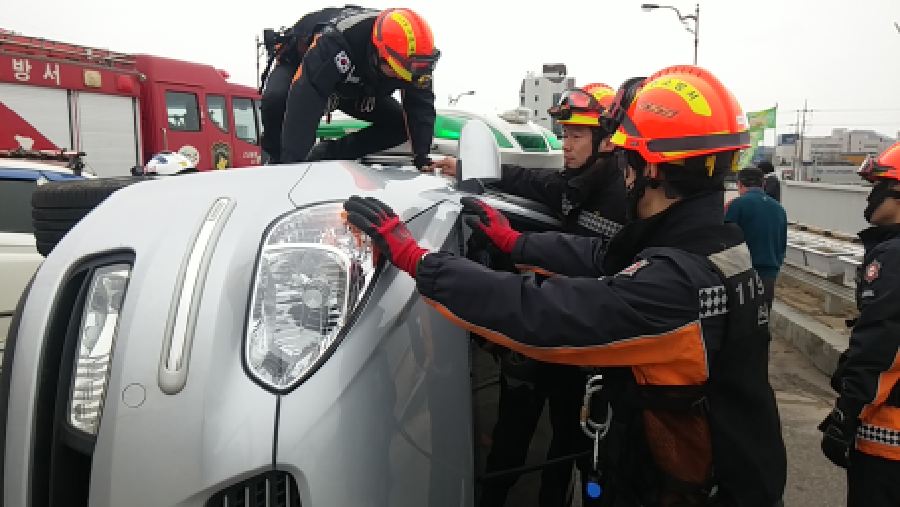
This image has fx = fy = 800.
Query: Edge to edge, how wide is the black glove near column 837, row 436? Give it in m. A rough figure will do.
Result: approximately 0.1 meters
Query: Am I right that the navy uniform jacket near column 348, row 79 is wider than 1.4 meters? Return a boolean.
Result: false
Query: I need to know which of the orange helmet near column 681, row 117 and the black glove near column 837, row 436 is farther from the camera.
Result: the black glove
